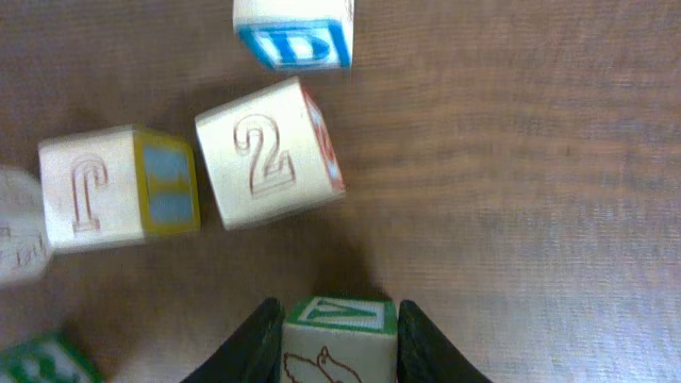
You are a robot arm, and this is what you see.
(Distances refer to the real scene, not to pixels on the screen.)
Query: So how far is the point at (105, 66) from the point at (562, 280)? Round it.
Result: 18 cm.
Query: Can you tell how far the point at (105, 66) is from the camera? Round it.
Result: 13 cm.
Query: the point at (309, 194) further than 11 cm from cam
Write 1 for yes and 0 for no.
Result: 0
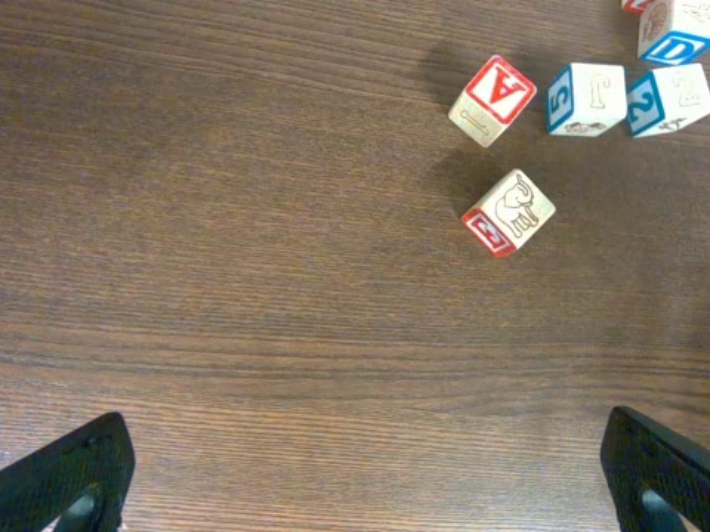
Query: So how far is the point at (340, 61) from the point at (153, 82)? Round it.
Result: 10 cm.
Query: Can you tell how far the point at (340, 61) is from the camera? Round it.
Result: 28 cm.
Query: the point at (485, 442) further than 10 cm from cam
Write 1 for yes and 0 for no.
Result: 1
